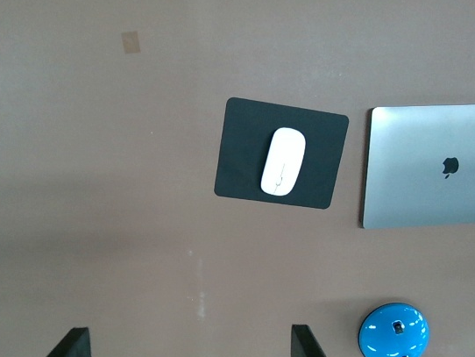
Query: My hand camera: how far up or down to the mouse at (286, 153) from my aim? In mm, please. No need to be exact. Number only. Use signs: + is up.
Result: 109
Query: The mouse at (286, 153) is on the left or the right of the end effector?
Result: right
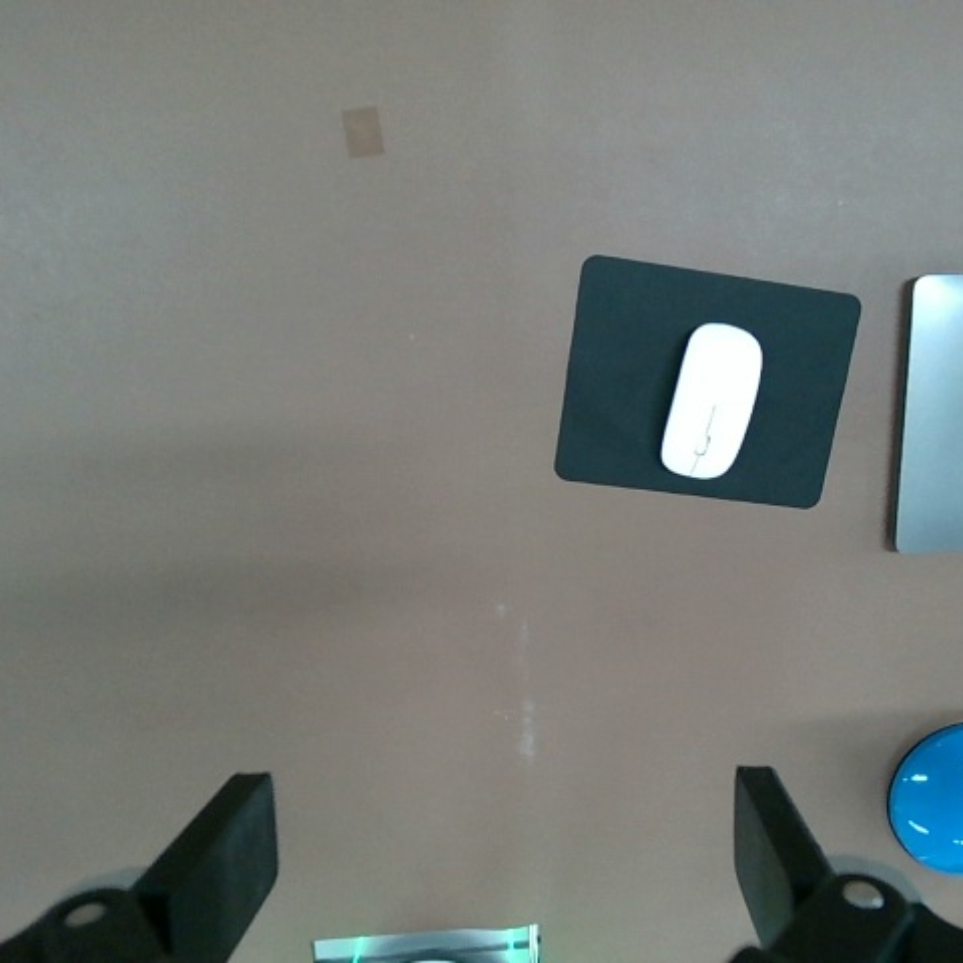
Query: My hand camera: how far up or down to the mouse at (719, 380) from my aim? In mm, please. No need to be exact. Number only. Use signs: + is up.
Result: 106
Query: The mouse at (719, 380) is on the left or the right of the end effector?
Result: right
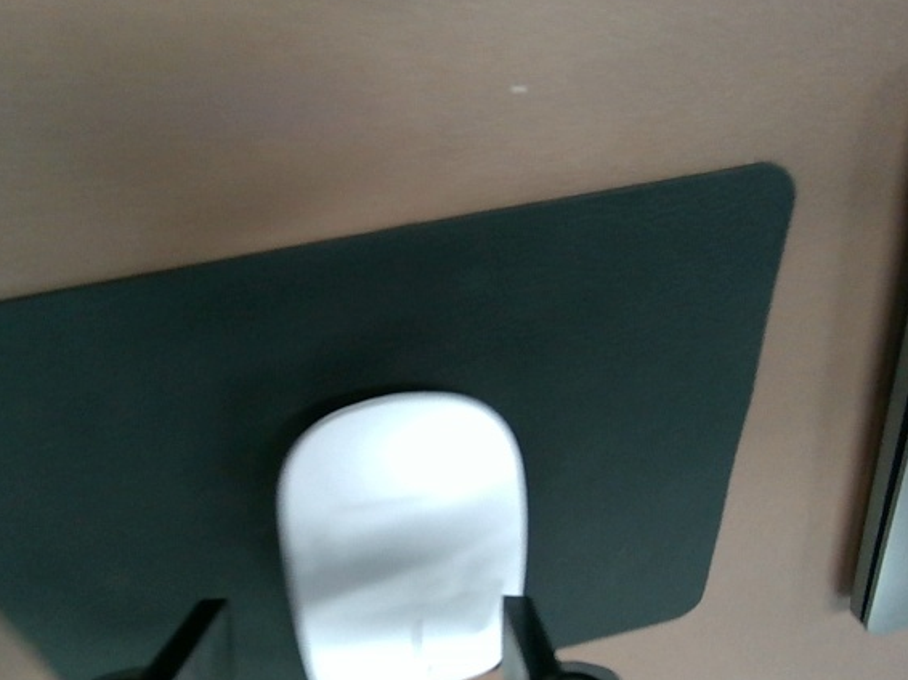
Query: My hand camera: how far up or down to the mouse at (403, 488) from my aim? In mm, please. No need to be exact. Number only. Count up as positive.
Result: 40
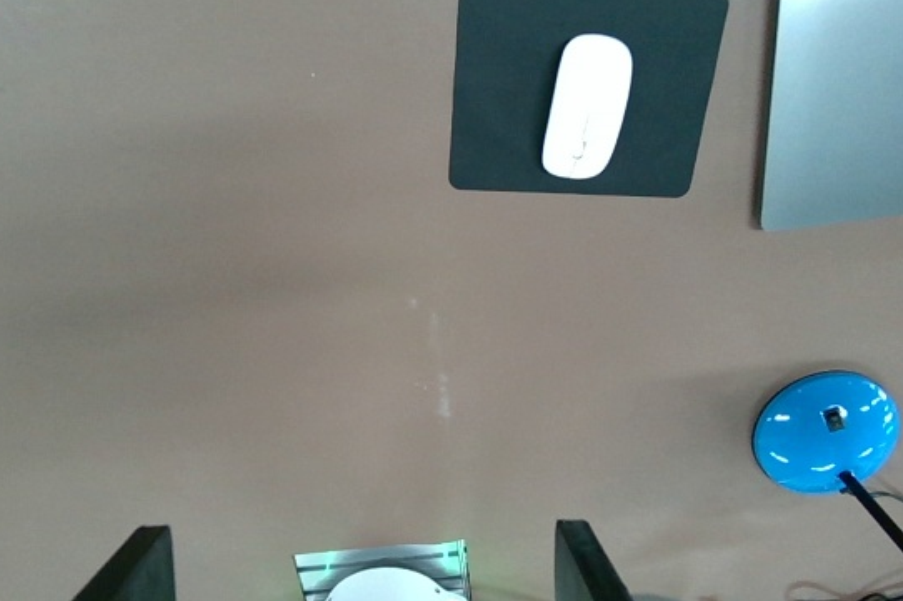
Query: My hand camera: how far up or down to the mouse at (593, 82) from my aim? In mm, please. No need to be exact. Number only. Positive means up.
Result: 193
